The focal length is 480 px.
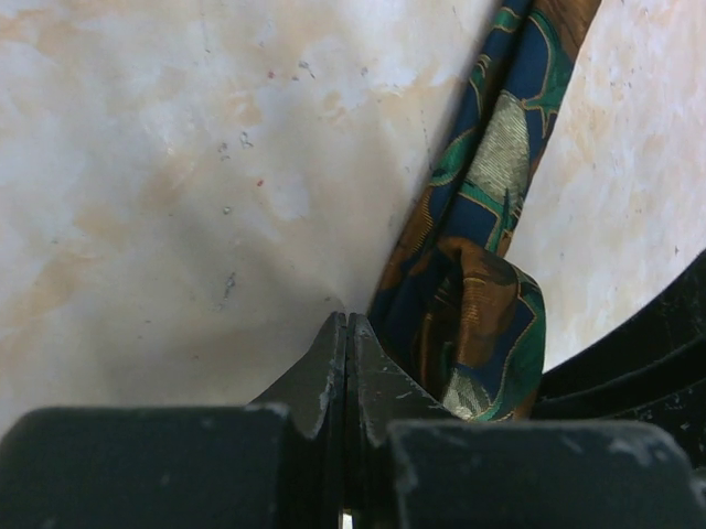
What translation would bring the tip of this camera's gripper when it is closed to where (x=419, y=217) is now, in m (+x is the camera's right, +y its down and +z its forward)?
(0.025, -0.035, 0.016)

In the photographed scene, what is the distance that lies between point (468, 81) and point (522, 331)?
0.095 m

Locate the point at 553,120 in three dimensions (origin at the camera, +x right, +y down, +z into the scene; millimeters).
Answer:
(80, -58, 191)

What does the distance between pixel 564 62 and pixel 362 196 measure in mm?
106

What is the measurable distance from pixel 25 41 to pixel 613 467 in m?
0.119

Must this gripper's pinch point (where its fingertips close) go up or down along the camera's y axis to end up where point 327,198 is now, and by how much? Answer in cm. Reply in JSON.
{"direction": "up", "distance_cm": 3.9}

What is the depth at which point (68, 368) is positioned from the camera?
10.7 centimetres

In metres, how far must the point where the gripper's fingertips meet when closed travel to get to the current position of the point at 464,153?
0.076

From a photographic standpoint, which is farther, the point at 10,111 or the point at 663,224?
the point at 663,224

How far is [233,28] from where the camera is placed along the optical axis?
12.0 centimetres

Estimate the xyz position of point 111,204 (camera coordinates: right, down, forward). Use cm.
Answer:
(-5.5, -1.4, 10.8)

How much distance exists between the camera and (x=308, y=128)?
5.40 inches

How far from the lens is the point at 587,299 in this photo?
0.860 ft

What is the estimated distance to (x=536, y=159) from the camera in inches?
7.34

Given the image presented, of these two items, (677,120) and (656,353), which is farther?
(677,120)

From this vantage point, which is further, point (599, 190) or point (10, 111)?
point (599, 190)

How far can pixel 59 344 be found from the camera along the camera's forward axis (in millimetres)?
105

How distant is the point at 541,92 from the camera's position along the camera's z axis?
0.182 meters

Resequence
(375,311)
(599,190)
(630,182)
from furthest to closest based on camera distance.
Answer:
(630,182)
(599,190)
(375,311)

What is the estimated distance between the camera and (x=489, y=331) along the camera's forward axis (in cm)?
13.6

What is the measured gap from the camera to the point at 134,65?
10.7 centimetres

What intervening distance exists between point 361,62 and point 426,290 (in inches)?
2.87

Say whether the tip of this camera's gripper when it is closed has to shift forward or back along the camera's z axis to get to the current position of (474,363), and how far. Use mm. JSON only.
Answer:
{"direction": "back", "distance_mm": 18}

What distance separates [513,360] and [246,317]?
78mm

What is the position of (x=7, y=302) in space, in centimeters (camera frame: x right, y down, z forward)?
(-7.3, 0.8, 9.8)

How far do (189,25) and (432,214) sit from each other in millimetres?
94

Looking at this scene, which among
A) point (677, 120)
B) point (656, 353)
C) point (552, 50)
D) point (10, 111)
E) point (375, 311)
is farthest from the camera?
point (677, 120)
